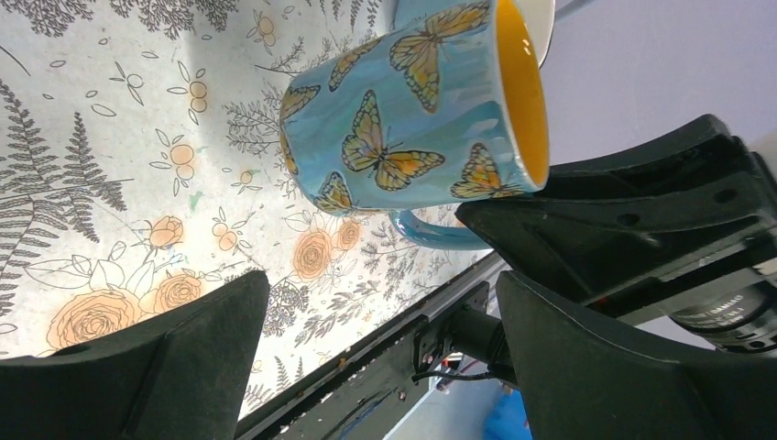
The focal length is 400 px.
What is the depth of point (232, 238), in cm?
25.3
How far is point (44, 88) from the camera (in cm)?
16.5
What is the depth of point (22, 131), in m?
0.163
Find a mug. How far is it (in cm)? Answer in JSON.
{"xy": [413, 123], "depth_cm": 15.5}
